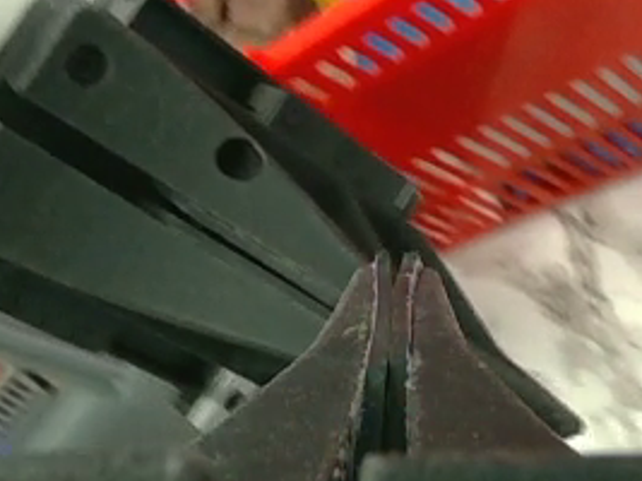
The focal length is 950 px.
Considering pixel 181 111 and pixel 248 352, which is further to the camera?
pixel 248 352

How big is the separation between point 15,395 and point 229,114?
2.006m

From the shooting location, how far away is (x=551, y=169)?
1.732 ft

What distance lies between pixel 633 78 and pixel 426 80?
0.102 metres

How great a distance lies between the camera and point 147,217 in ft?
0.597

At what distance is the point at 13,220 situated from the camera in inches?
7.03

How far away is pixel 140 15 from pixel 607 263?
0.390 m

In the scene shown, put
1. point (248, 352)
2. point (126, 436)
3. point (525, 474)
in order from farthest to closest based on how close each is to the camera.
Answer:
1. point (126, 436)
2. point (248, 352)
3. point (525, 474)

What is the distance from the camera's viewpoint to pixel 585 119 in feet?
1.570

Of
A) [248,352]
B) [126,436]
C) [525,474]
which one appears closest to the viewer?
[525,474]

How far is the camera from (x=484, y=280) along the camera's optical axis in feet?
1.977

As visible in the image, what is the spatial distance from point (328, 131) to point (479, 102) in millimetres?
258

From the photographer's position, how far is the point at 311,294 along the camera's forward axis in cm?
18.2

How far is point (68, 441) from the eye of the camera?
3.102 ft

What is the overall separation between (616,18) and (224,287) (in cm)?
28.6

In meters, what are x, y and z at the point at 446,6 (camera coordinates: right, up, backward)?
(0.054, 0.101, -0.398)

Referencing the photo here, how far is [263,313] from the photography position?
7.15 inches

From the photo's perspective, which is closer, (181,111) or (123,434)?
(181,111)

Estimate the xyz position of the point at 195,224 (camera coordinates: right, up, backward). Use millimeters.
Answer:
(-24, 3, -187)

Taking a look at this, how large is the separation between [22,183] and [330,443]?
0.112 meters

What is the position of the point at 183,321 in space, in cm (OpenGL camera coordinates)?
(-2.5, -1.5, -18.3)

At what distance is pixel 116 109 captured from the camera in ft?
0.590
